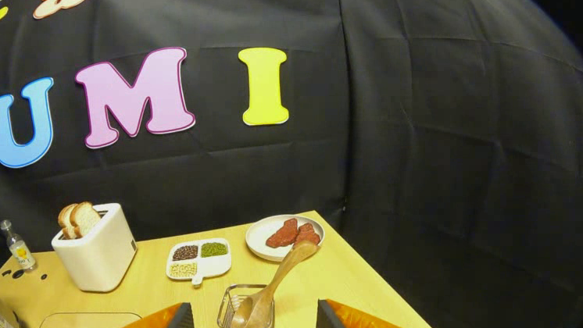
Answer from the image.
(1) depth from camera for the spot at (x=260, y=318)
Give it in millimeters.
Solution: around 288 mm
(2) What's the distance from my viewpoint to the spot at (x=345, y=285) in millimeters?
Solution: around 456 mm
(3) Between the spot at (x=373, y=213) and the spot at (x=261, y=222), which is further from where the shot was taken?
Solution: the spot at (x=373, y=213)
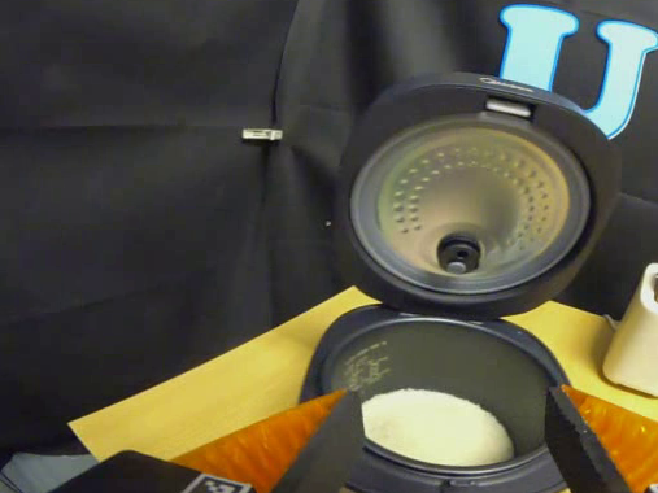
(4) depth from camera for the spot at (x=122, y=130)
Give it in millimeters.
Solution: around 711 mm
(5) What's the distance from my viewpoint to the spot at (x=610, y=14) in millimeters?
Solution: around 527 mm
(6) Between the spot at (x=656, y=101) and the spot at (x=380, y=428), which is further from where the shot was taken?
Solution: the spot at (x=656, y=101)
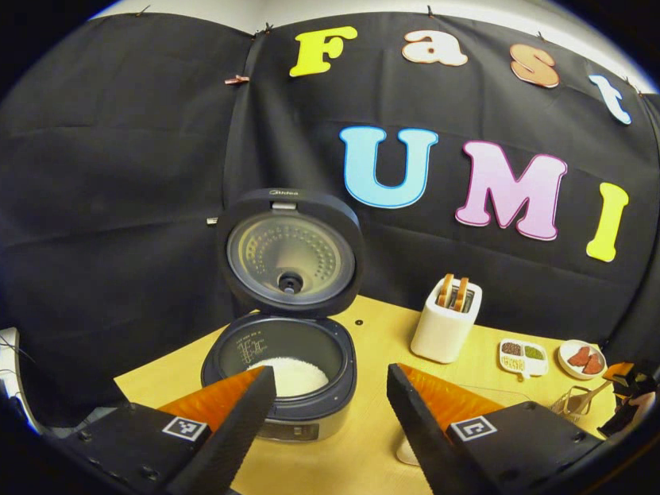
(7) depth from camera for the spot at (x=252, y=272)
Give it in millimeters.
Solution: around 424 mm
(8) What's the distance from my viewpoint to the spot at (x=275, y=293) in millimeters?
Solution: around 441 mm
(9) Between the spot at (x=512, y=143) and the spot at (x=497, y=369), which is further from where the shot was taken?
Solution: the spot at (x=512, y=143)
